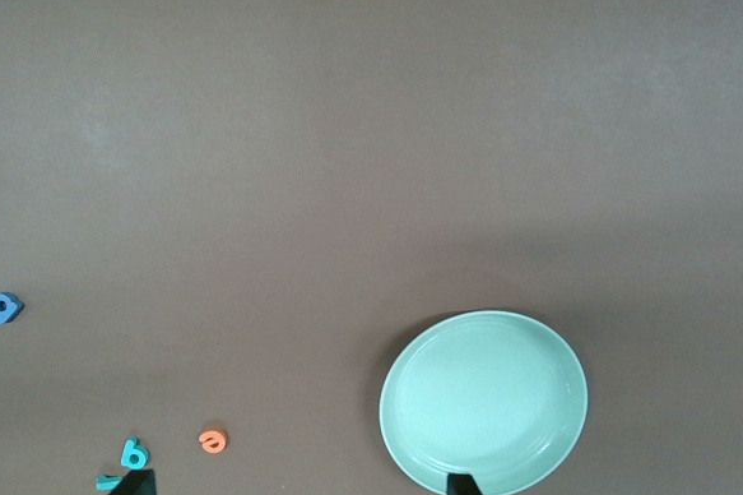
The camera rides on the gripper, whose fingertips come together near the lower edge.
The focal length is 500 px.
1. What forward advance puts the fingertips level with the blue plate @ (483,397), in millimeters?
around 317 millimeters
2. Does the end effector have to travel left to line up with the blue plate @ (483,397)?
no
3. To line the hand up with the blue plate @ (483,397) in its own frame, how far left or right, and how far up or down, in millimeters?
right: 158 millimeters; down: 70 millimeters
